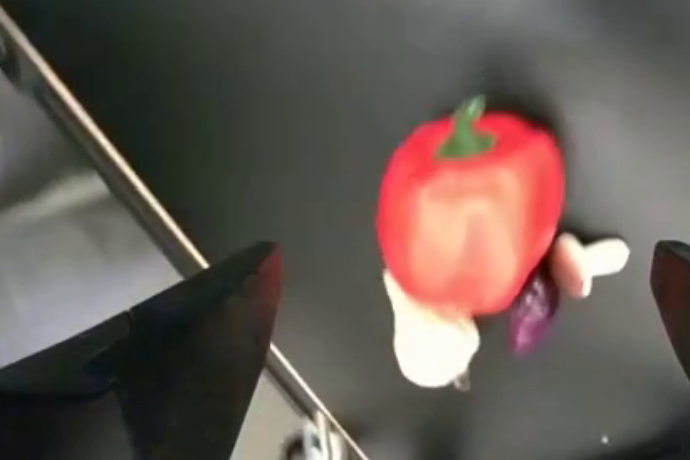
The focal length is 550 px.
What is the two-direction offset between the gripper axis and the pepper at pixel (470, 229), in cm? You'd move 0.5 centimetres right and 3.4 centimetres down.
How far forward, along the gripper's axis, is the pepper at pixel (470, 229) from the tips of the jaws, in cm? 9.1 centimetres more.
